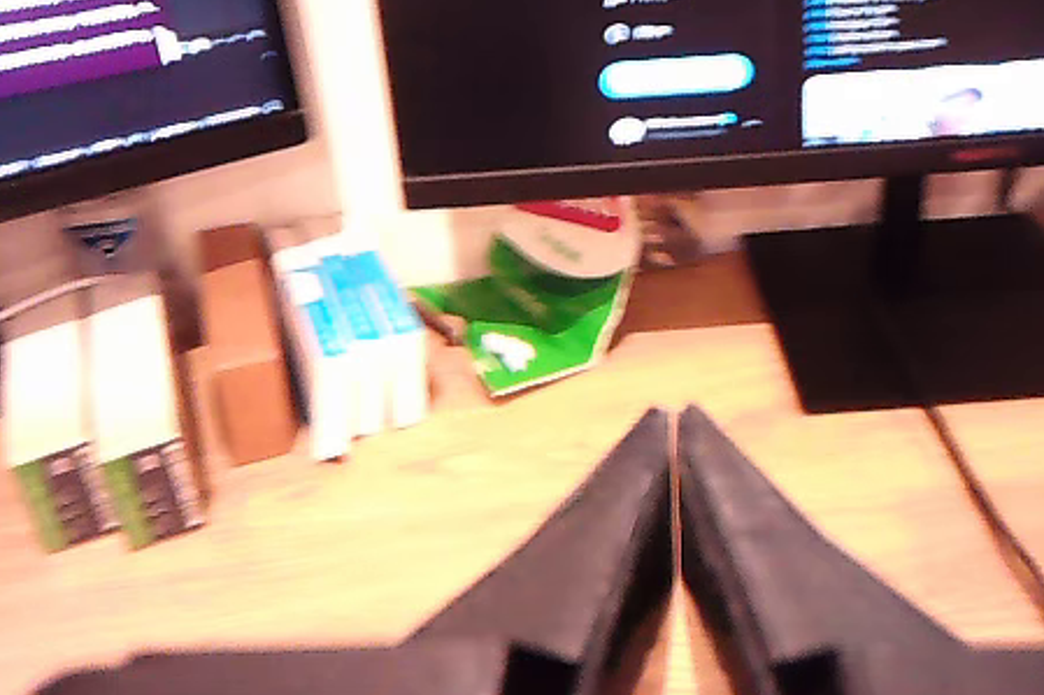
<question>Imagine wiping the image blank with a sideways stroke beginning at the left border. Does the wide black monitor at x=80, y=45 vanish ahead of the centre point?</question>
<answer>yes</answer>
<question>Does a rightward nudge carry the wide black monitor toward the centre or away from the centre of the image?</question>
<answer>toward the centre</answer>
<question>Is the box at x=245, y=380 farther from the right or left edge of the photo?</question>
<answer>right</answer>
